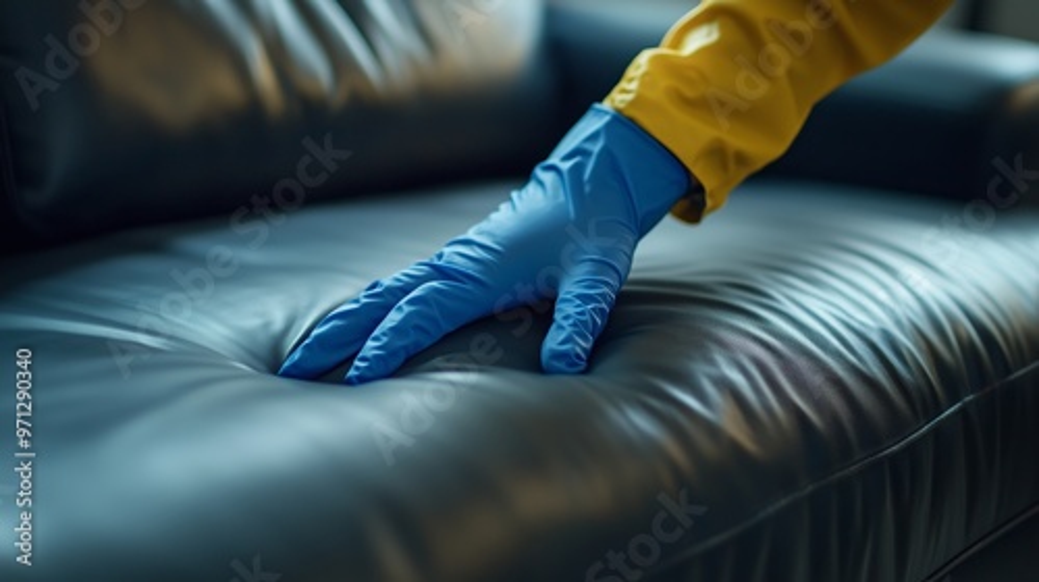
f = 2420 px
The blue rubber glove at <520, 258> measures 81 millimetres across.
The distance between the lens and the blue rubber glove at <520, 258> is 1103 millimetres.
